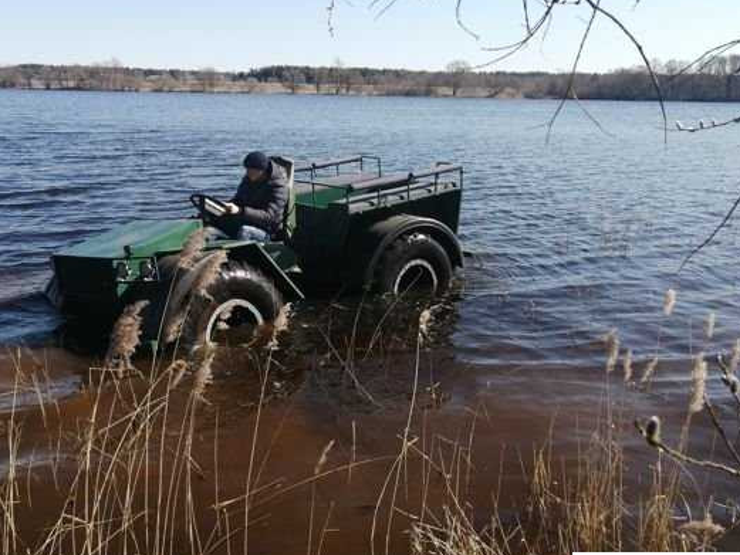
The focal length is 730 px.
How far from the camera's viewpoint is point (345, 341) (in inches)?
257

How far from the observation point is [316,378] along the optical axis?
18.7ft

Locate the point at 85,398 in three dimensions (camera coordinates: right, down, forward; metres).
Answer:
(-2.01, 0.85, 5.07)

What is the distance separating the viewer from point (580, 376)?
592 cm

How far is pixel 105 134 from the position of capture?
28.3 m

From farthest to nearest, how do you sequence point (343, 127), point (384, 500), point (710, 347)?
point (343, 127) → point (710, 347) → point (384, 500)

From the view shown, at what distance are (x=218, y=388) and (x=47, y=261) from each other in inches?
193

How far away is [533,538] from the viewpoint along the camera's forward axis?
3.57 meters

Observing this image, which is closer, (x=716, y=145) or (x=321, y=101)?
(x=716, y=145)

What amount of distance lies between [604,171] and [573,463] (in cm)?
1729

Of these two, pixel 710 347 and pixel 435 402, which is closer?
pixel 435 402

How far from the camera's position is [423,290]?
7.64 m

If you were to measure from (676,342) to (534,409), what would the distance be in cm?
238

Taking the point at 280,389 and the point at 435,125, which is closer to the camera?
the point at 280,389

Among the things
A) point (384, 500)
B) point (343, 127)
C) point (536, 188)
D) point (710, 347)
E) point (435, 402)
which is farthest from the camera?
point (343, 127)

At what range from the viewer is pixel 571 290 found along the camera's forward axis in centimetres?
866

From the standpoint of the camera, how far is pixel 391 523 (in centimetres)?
361

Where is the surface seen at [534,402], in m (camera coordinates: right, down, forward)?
(1.20, 0.91, 5.34)

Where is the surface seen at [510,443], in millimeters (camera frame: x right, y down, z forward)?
(888, 1052, 4640)

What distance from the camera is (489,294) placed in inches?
328

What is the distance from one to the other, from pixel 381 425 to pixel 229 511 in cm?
140

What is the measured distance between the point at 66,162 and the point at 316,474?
1783cm

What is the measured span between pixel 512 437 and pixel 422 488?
38.8 inches
